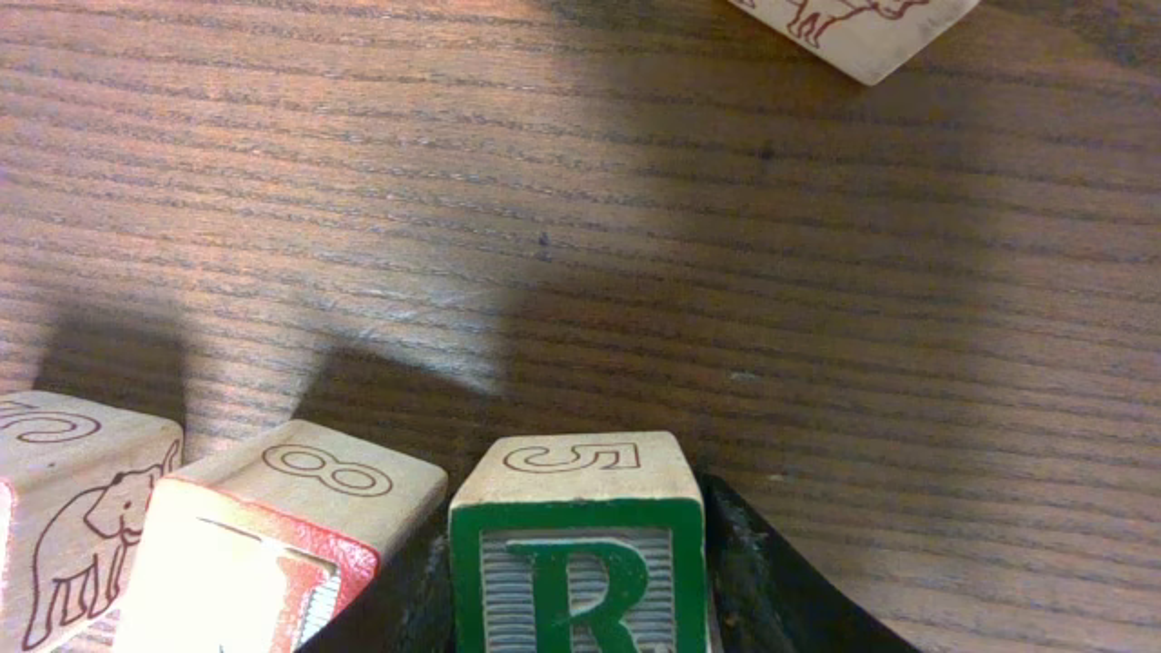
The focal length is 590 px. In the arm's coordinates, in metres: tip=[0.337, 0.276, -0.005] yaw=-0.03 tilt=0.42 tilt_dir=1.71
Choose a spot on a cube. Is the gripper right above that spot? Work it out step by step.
Cube: pixel (280, 519)
Spot straight below the gripper: (573, 539)
Error right in the picture ≈ -0.034 m
Error up in the picture ≈ 0.011 m
Picture right, in the arm's axes = (cos(yaw), sin(yaw)) = (cos(-0.03), sin(-0.03)) = (1.000, -0.030)
Picture up, in the arm's axes = (-sin(yaw), cos(yaw)) = (0.030, 1.000)
Move = error right × picture right + error up × picture up = -0.034 × (1.000, -0.030) + 0.011 × (0.030, 1.000) = (-0.034, 0.012) m
Target = tip + move = (0.337, 0.276) + (-0.034, 0.012) = (0.303, 0.288) m
Distance to move = √((-0.034)² + 0.012²) = 0.036 m
Lined up (within 0.02 m)? 0.036 ≥ 0.02, so no
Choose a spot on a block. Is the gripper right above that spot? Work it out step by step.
Block: pixel (577, 516)
Spot straight below the gripper: (573, 539)
Error right in the picture ≈ 0.003 m
Error up in the picture ≈ 0.013 m
Picture right, in the arm's axes = (cos(yaw), sin(yaw)) = (cos(-0.03), sin(-0.03)) = (1.000, -0.030)
Picture up, in the arm's axes = (-sin(yaw), cos(yaw)) = (0.030, 1.000)
Move = error right × picture right + error up × picture up = 0.003 × (1.000, -0.030) + 0.013 × (0.030, 1.000) = (0.003, 0.013) m
Target = tip + move = (0.337, 0.276) + (0.003, 0.013) = (0.340, 0.289) m
Distance to move = √(0.003² + 0.013²) = 0.013 m
Lined up (within 0.02 m)? 0.013 < 0.02, so yes
